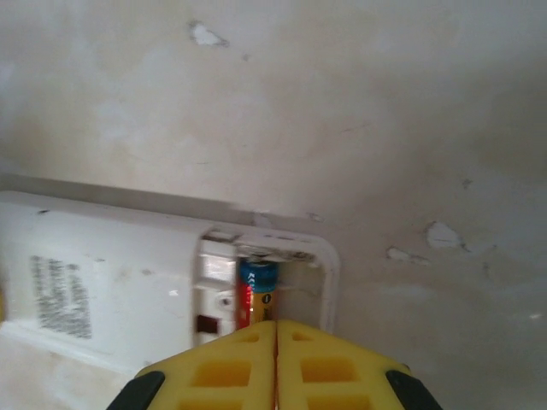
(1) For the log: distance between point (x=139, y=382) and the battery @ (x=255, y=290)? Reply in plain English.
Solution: Taking depth into account, point (x=139, y=382) and the battery @ (x=255, y=290) are 3.6 cm apart.
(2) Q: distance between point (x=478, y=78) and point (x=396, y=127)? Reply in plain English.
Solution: The distance from point (x=478, y=78) to point (x=396, y=127) is 2.0 cm.
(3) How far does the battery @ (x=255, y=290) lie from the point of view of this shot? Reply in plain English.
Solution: The z-distance from the camera to the battery @ (x=255, y=290) is 8.9 cm.
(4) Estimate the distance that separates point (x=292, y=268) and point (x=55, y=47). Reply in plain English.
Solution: Between point (x=292, y=268) and point (x=55, y=47), the distance is 10.4 cm.
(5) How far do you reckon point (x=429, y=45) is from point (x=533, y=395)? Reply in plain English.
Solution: The segment joining point (x=429, y=45) and point (x=533, y=395) has a length of 8.9 cm.
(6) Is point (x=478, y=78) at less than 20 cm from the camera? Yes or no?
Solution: yes
